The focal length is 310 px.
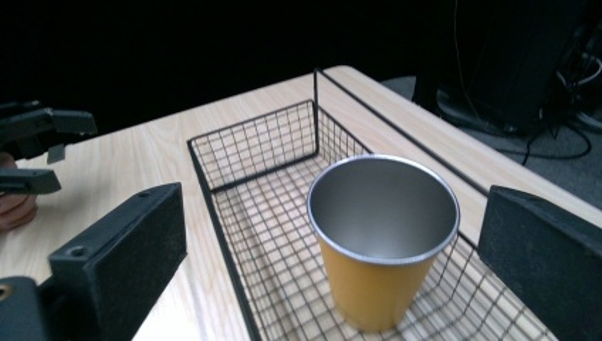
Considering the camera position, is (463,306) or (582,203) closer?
(463,306)

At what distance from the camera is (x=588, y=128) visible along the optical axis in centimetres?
143.3

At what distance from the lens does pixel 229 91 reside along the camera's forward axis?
3.489 ft

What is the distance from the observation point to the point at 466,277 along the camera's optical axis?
0.257 meters

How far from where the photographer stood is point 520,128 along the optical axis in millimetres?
1401

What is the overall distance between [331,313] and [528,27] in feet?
4.895

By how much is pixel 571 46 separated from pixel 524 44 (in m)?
0.151

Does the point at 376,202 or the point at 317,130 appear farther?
the point at 317,130

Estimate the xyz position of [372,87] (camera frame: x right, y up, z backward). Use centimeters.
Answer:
(12.4, 14.3, -53.2)

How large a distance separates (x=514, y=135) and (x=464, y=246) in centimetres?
146.2

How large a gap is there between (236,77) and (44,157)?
0.665 meters

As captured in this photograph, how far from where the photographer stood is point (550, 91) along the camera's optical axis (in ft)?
4.346

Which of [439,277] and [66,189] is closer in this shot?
[439,277]

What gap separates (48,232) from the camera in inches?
13.37

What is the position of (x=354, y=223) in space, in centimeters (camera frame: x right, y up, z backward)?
(4.0, -4.0, -23.1)

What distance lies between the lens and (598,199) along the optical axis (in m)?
1.122

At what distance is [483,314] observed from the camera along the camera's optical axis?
0.234 meters
